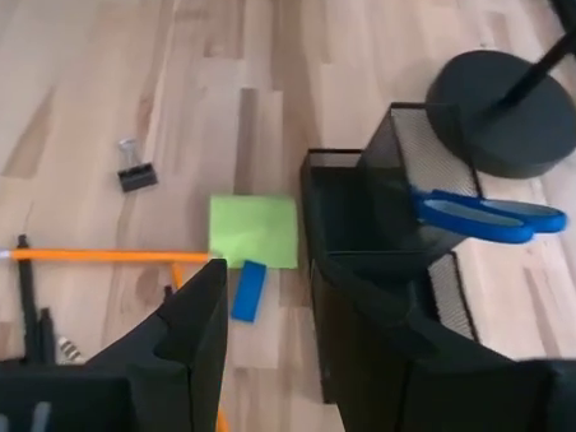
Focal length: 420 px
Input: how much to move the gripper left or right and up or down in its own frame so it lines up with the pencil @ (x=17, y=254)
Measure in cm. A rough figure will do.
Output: left: 19; down: 10
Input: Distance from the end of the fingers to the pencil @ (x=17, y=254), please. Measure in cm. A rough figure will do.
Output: 29
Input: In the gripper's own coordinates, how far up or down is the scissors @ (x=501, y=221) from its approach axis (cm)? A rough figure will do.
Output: down: 3
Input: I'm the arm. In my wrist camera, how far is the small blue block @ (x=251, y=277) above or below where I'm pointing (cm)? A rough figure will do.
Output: down: 12
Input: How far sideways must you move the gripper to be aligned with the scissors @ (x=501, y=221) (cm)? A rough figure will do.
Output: right: 13
